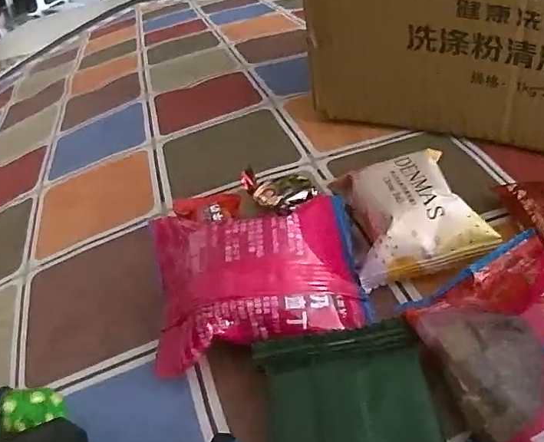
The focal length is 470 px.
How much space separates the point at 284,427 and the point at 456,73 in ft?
0.567

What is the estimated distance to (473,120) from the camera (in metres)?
0.215

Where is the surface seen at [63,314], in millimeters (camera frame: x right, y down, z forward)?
(-88, 34, 181)

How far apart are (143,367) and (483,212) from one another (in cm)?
14.6

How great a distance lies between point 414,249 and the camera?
14.9cm

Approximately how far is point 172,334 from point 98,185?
0.137m

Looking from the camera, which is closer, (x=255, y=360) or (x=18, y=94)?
(x=255, y=360)

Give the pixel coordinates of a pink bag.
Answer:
(253, 278)

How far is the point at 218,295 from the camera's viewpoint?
0.138 m

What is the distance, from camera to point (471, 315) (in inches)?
4.97

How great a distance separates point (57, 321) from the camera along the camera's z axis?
178 mm

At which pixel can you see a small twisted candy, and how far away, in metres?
(280, 192), 0.184 metres

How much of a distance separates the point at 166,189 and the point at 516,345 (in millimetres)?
177

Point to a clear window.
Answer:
(537, 371)

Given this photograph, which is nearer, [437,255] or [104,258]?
[437,255]

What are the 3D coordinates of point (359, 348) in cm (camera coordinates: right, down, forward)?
(2.5, 3.6, 13.0)

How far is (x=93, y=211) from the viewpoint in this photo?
0.234m

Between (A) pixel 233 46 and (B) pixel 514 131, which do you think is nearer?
(B) pixel 514 131

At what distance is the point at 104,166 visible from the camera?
27.0 cm

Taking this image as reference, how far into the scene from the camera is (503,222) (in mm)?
177
